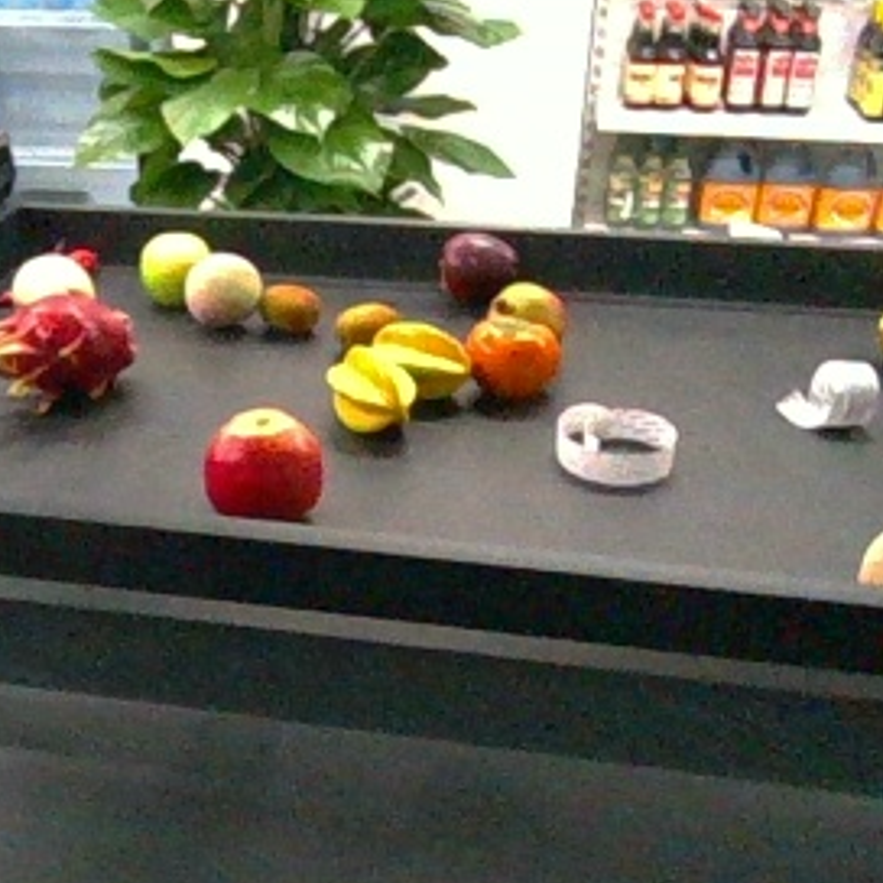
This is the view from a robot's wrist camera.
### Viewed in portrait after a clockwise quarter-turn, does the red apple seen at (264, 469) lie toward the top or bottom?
top

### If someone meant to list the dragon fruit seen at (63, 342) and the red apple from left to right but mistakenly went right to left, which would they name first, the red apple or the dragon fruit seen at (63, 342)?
the red apple

